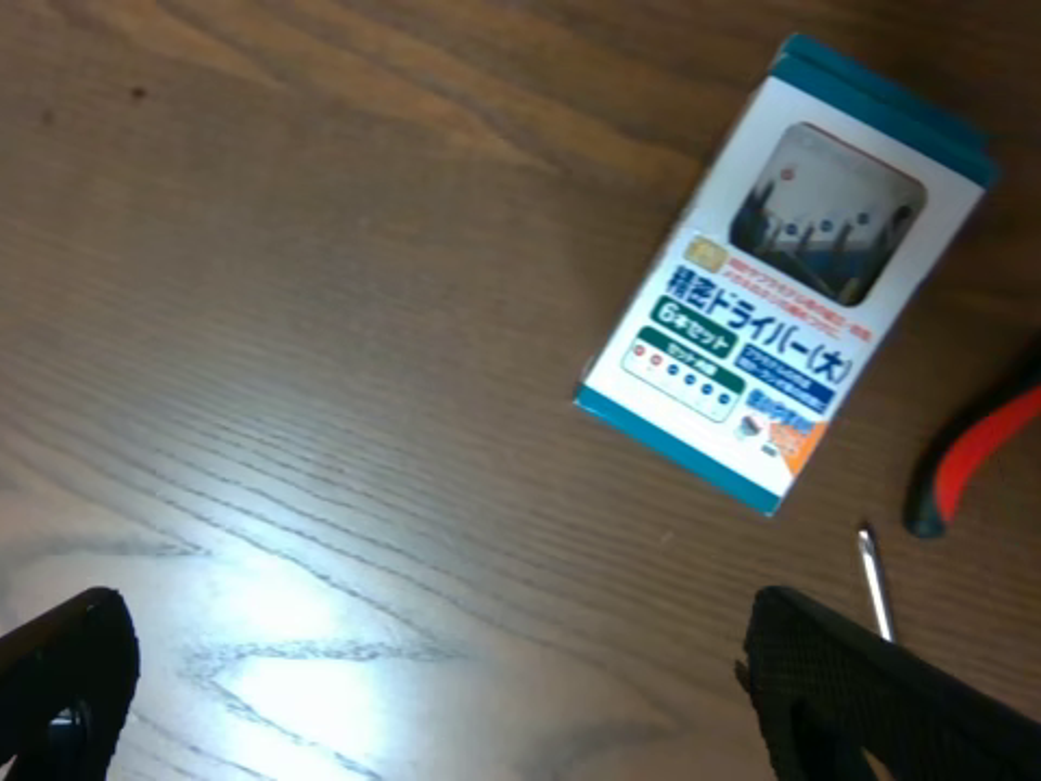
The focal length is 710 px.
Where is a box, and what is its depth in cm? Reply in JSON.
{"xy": [846, 183], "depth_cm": 22.3}
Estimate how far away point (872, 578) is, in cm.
24.9
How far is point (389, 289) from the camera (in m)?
0.262
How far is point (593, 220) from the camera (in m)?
0.252
